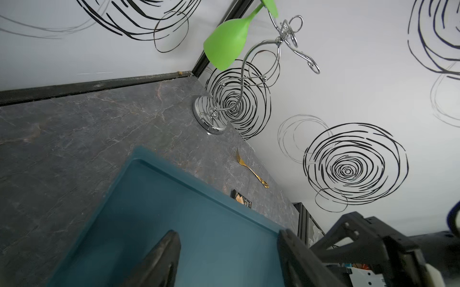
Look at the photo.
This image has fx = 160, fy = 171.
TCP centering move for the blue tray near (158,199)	Left by 5.0 cm, up by 0.3 cm
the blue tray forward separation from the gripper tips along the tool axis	2.4 cm
